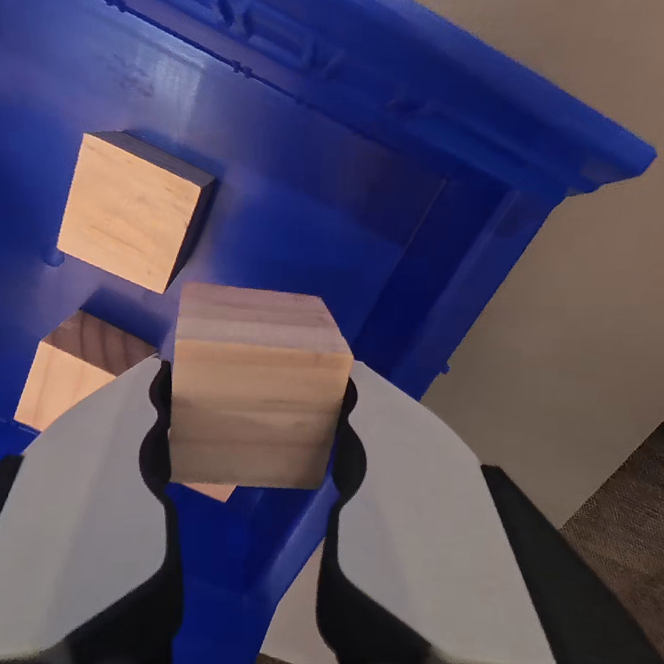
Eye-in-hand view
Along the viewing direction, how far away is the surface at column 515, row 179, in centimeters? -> 16.1 cm
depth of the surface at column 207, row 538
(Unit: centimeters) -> 23.2 cm
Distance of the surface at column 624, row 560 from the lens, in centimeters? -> 129.3 cm
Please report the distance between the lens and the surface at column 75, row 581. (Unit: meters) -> 0.061 m
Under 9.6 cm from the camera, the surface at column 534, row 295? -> No
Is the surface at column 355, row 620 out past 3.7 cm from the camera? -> Yes
